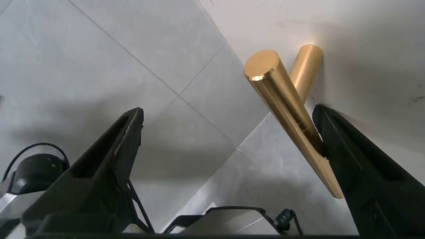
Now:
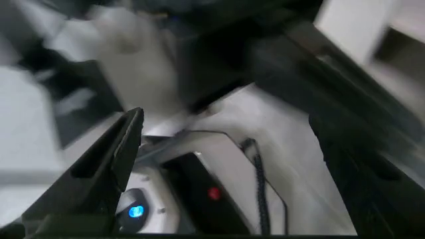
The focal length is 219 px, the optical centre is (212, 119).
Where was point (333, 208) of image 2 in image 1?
out of view
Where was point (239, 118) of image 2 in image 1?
[277, 180]
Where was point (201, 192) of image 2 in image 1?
out of view
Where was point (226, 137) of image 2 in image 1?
[258, 213]
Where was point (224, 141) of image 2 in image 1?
[257, 218]
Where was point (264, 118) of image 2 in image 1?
[306, 179]
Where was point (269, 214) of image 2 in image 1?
out of view
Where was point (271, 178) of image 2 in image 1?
out of view
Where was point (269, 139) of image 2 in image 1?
[316, 208]
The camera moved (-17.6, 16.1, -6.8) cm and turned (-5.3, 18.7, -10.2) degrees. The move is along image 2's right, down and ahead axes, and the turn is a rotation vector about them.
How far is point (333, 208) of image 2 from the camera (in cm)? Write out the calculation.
In image 1: out of view, so can't triangulate
Depth ≈ 65.9 cm
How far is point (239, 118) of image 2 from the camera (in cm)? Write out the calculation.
In image 1: (277, 180)
Lens distortion: small
Without the rotation = (277, 180) rotated by (5.3, -18.7, 10.2) degrees = (194, 161)
Shift in x = 194 - 239 = -45 px
Pixels from centre = 194 - 212 = -18 px
Depth = (focal length · move right - pixels from centre · move ahead) / shift = (219 · (-17.6) - (-18) · (-6.8)) / (-45) = (-3854.4 - 122.4) / (-45) = -3976.8 / (-45) = 88.4 cm
